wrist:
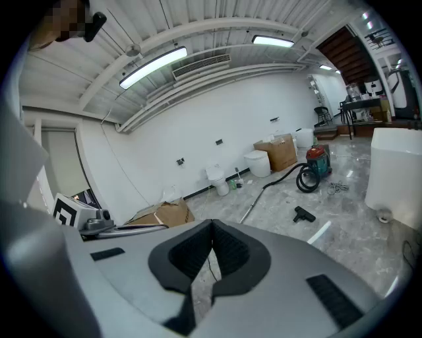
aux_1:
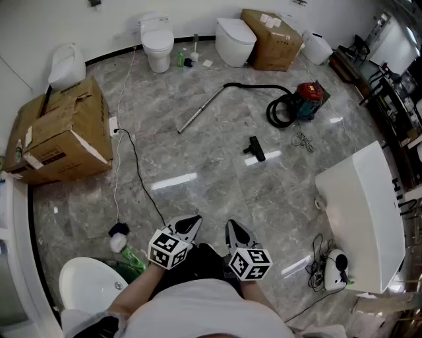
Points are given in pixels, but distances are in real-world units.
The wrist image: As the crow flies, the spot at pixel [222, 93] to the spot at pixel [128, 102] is 2.34 m.
